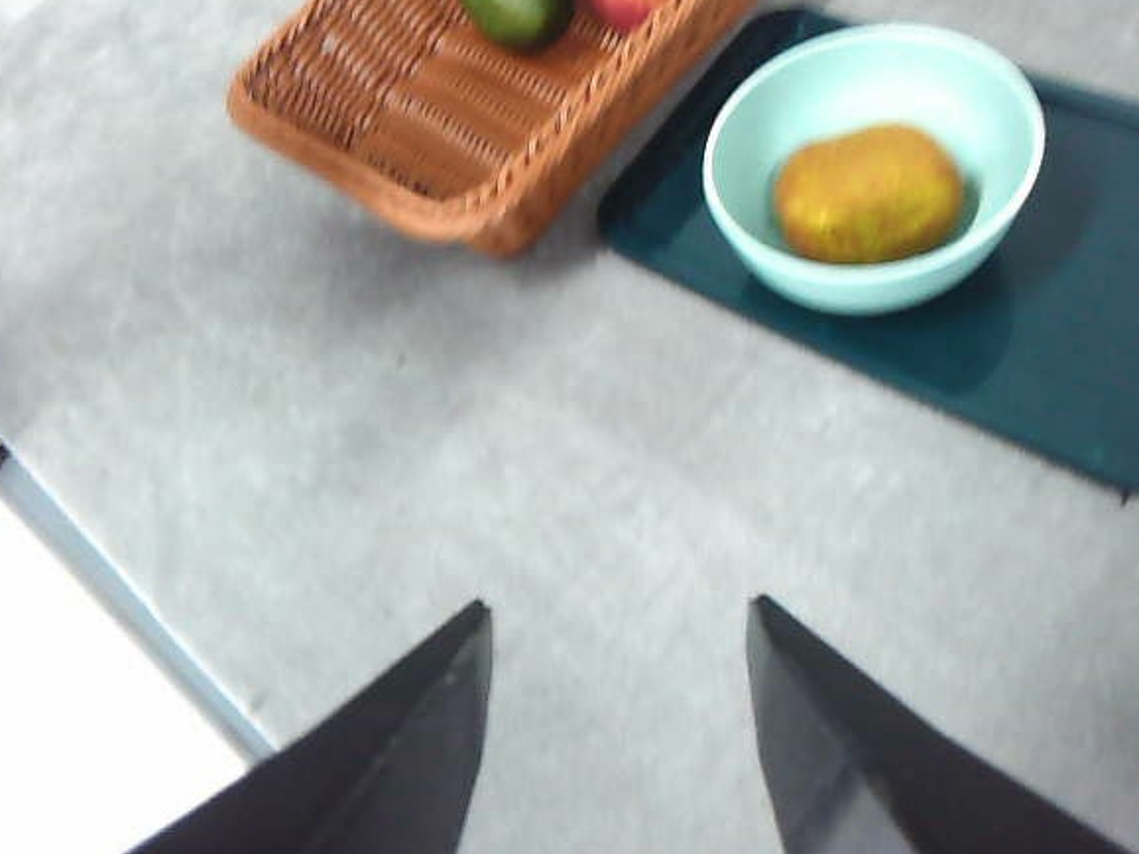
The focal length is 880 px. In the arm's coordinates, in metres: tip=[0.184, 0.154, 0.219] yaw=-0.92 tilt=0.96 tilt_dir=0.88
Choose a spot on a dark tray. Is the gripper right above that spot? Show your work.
Dark tray: at (1100, 317)
Spot straight below the gripper: (798, 820)
Error right in the image: about 0.129 m
Error up in the image: about 0.168 m
Image right, in the arm's axes = (cos(yaw), sin(yaw)) = (cos(-0.92), sin(-0.92)) = (0.606, -0.796)
Image up, in the arm's axes = (-sin(yaw), cos(yaw)) = (0.796, 0.606)
Move = error right * image right + error up * image up = 0.129 * (0.606, -0.796) + 0.168 * (0.796, 0.606) = (0.212, -0.001) m
Goal = tip + move = (0.184, 0.154) + (0.212, -0.001) = (0.396, 0.153) m
Length of the move = sqrt(0.212^2 + (-0.001)^2) = 0.212 m
Lined up (within 0.02 m)? 0.212 >= 0.02, so no
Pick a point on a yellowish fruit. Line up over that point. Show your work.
Yellowish fruit: at (868, 191)
Spot straight below the gripper: (798, 820)
Error right in the image: about 0.053 m
Error up in the image: about 0.206 m
Image right, in the arm's axes = (cos(yaw), sin(yaw)) = (cos(-0.92), sin(-0.92)) = (0.606, -0.796)
Image up, in the arm's axes = (-sin(yaw), cos(yaw)) = (0.796, 0.606)
Move = error right * image right + error up * image up = 0.053 * (0.606, -0.796) + 0.206 * (0.796, 0.606) = (0.196, 0.083) m
Goal = tip + move = (0.184, 0.154) + (0.196, 0.083) = (0.380, 0.237) m
Length of the move = sqrt(0.196^2 + 0.083^2) = 0.213 m
Lined up to begin with (within 0.02 m)? 0.213 >= 0.02, so no
